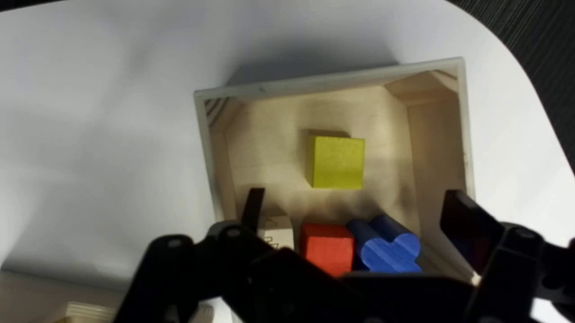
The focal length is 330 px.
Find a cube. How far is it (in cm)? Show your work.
Location: (338, 163)
Opposite edges: (337, 188), (338, 136)
Size in pixels = sqrt((338 - 337)**2 + (188 - 136)**2) = 52 px
Real size ~ 3.1 cm
Depth = focal length * real size / size in pixels = 330 * 3.1 / 52 = 19.7 cm
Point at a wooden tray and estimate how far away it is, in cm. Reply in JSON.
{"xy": [265, 148], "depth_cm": 21.7}
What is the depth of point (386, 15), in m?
0.216
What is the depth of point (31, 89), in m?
0.201
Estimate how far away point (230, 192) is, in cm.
19.6
